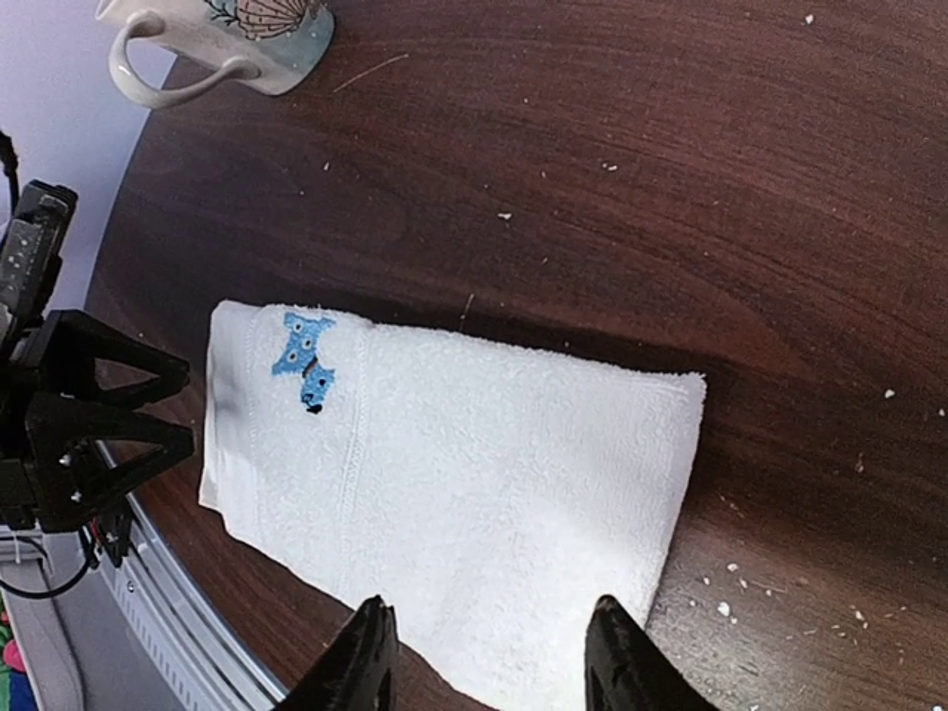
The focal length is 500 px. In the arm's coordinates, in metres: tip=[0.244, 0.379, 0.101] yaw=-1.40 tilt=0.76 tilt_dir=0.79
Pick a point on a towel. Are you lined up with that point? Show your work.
Towel: pixel (485, 485)
Where the gripper would land if it went straight down: (591, 554)
Error right in the picture ≈ -0.038 m
Error up in the picture ≈ 0.023 m
Picture right, in the arm's axes = (cos(yaw), sin(yaw)) = (cos(-1.40), sin(-1.40)) = (0.170, -0.985)
Picture up, in the arm's axes = (-sin(yaw), cos(yaw)) = (0.985, 0.170)
Move = error right × picture right + error up × picture up = -0.038 × (0.170, -0.985) + 0.023 × (0.985, 0.170) = (0.016, 0.041) m
Goal = tip + move = (0.244, 0.379) + (0.016, 0.041) = (0.260, 0.420) m
Length of the move = √(0.016² + 0.041²) = 0.044 m
Lined up (within 0.02 m)? 0.044 ≥ 0.02, so no
